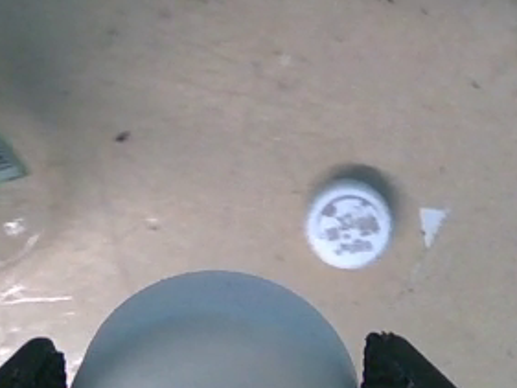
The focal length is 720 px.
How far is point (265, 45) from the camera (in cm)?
25.7
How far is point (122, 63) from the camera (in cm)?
26.2
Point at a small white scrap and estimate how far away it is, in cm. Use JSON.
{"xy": [431, 216], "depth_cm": 25.3}
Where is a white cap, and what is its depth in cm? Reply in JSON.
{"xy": [348, 219], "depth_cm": 24.3}
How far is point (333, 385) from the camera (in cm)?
9.1
